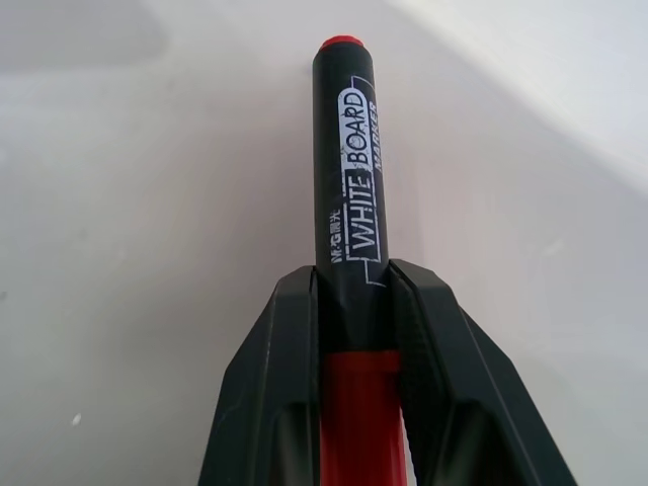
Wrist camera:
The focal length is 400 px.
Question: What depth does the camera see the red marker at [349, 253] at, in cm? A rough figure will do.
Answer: 9 centimeters

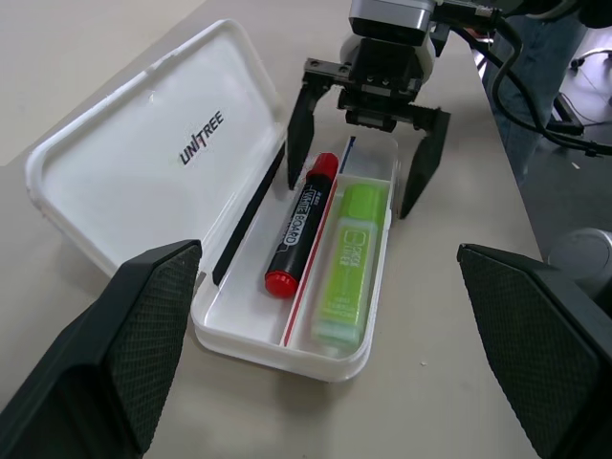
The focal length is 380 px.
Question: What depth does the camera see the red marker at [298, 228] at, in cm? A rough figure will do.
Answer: 23 centimeters

